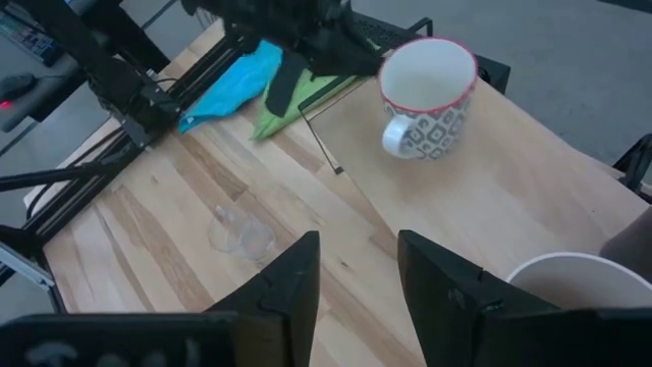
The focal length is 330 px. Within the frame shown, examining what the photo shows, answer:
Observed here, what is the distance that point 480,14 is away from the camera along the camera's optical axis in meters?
1.724

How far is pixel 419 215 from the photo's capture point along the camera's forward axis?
0.348 meters

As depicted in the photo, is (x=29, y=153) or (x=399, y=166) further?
(x=29, y=153)

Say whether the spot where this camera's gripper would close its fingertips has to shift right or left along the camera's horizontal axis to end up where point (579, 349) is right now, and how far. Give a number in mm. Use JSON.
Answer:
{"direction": "right", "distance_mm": 19}

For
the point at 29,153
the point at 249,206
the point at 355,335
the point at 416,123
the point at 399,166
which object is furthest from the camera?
the point at 29,153

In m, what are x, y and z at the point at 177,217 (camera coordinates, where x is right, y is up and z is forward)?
(-0.288, -0.061, 0.636)

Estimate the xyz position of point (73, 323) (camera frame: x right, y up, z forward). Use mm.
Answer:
(-27, -15, 35)

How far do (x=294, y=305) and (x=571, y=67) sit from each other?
1.834m

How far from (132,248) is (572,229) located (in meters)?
0.693

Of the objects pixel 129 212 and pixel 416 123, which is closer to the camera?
pixel 416 123

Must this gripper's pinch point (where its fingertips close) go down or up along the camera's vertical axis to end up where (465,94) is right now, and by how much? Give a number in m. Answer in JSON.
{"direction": "up", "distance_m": 0.097}

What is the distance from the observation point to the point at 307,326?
0.079 m

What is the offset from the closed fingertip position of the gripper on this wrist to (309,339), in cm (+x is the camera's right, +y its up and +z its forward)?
(-1.5, -2.0, -2.6)

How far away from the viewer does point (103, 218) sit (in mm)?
695

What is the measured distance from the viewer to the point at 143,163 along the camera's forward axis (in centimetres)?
73.0

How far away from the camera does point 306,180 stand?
0.583 metres

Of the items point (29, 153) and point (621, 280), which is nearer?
point (621, 280)

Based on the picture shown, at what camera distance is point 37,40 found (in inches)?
36.85

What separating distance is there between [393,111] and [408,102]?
16mm

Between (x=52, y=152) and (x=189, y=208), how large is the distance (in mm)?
2479

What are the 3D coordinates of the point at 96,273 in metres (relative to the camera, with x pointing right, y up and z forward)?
(-0.449, -0.170, 0.638)

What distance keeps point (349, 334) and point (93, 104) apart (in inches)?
111.54

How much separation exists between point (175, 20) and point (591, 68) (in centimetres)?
283.4

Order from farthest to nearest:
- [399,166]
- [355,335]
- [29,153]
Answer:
[29,153] > [355,335] > [399,166]

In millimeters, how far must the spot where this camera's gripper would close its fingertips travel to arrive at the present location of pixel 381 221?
412

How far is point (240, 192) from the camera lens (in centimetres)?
61.5

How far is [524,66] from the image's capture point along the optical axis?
1.516 metres
